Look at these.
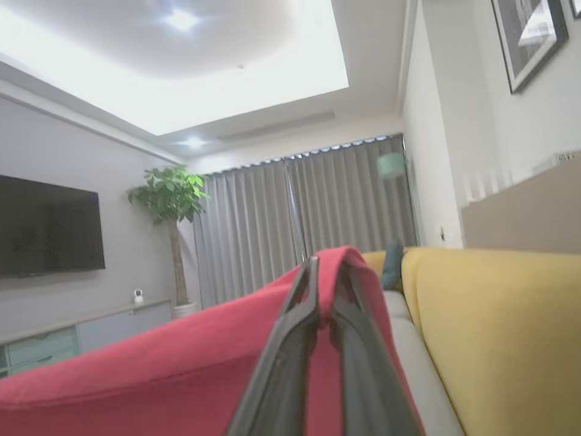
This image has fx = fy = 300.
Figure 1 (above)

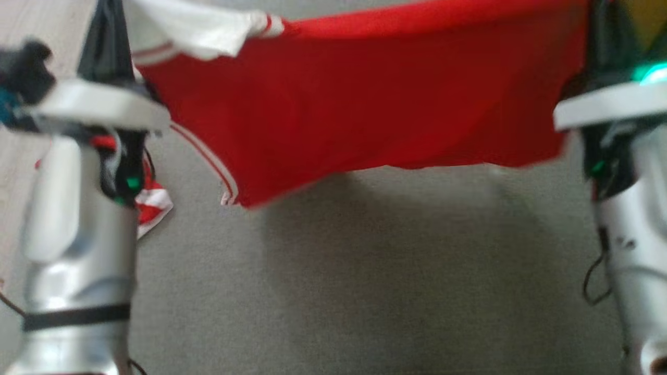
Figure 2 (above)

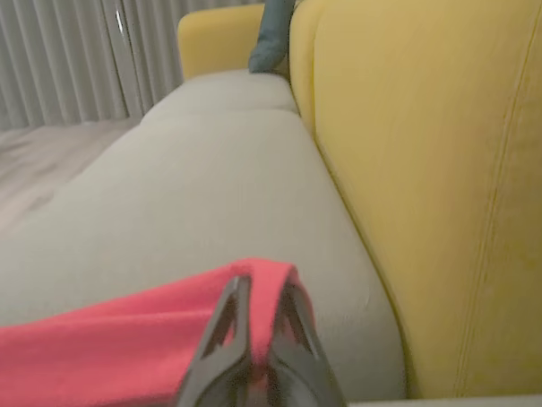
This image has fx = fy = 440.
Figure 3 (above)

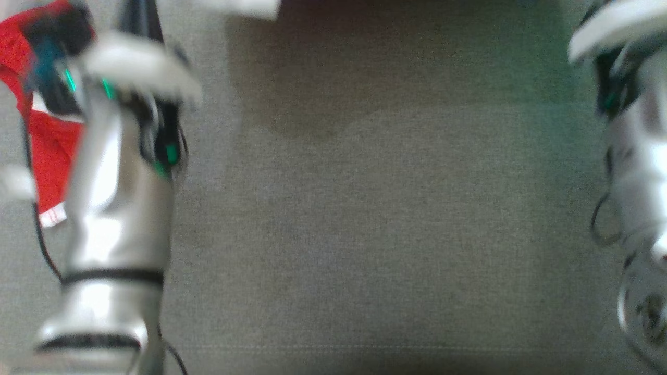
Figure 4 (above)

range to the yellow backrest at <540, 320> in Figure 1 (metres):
0.39
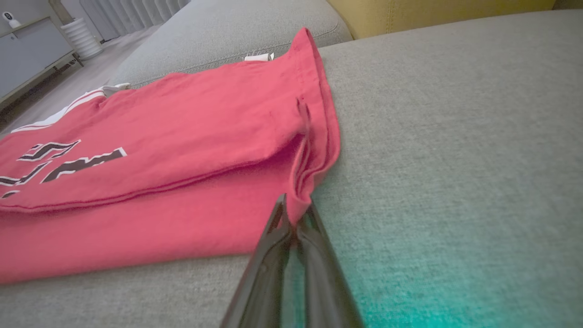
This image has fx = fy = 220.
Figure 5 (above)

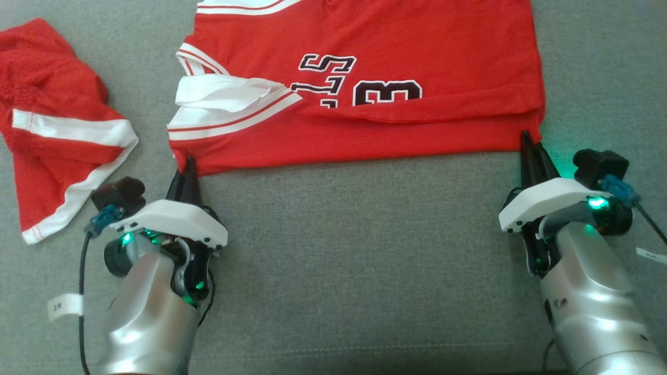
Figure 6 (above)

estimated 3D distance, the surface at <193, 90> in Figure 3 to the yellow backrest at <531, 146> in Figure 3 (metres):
1.74
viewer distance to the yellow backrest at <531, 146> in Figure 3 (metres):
0.32
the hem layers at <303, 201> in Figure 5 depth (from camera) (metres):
0.09
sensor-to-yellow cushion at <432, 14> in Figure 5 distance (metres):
0.33
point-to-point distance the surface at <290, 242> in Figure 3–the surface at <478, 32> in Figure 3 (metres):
0.30
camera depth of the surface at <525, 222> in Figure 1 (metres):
0.88
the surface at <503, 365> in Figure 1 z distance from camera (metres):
0.41
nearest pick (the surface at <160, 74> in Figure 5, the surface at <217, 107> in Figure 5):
surface at <217, 107> in Figure 5
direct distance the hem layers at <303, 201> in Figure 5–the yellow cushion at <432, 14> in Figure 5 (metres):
0.41
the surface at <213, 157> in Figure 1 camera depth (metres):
4.36
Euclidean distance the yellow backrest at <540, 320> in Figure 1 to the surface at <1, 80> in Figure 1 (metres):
3.44
